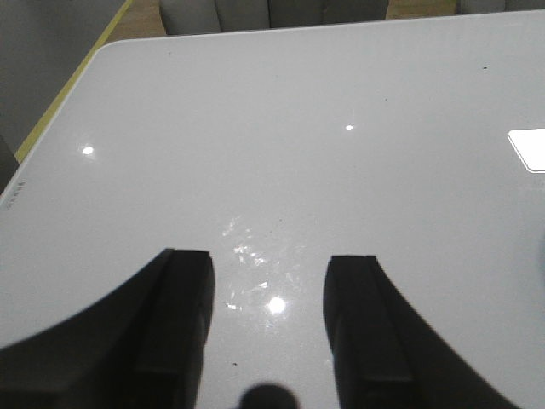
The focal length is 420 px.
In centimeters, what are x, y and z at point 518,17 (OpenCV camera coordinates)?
(42.3, -29.0, 72.6)

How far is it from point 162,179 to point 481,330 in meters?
0.36

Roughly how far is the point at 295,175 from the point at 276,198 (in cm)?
4.1

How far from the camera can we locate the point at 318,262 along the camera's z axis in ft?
1.27

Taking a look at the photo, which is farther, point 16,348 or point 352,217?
point 352,217

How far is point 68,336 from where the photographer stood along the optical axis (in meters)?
0.07

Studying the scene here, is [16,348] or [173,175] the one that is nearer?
[16,348]

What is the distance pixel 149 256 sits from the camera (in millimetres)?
411

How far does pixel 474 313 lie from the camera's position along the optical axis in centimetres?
34.0

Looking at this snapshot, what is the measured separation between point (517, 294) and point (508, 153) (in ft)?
0.62

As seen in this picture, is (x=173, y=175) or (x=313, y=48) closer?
(x=173, y=175)

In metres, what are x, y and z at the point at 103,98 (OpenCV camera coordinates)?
(-0.258, -0.132, 0.639)

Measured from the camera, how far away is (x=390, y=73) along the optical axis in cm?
62.4

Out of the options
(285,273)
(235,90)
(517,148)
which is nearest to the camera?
(285,273)

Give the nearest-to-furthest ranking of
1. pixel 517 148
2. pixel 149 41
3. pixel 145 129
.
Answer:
pixel 517 148
pixel 145 129
pixel 149 41

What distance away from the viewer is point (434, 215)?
1.371 ft

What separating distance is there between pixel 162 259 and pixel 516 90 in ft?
1.96

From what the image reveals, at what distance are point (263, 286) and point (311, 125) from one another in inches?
9.77

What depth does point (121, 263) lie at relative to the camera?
1.333 ft

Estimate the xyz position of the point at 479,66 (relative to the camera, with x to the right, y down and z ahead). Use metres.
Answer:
(0.302, -0.175, 0.619)

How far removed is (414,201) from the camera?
0.43m

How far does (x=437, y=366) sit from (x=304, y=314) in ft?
0.94

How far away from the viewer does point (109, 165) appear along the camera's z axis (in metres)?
0.52
